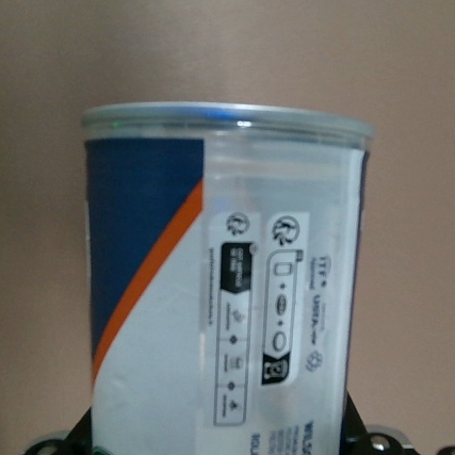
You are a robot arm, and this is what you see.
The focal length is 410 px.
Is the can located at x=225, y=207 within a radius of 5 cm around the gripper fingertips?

No.

